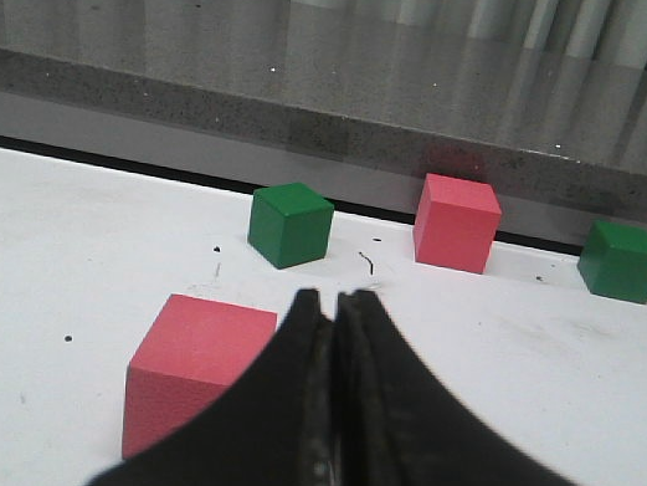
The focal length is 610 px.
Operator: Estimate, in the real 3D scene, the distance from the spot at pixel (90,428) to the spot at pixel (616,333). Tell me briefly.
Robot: Straight line: 384 millimetres.
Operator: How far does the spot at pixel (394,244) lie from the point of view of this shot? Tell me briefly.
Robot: I'd say 551 millimetres.
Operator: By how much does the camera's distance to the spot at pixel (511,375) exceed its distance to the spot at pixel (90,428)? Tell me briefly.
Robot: The spot at pixel (511,375) is farther by 89 millimetres.
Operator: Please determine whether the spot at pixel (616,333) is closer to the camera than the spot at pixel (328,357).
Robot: no
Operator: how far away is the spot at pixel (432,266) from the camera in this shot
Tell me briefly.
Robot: The depth is 529 millimetres.
